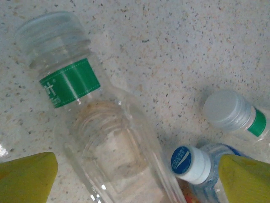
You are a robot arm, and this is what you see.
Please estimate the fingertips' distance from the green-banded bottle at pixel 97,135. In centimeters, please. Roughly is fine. 6cm
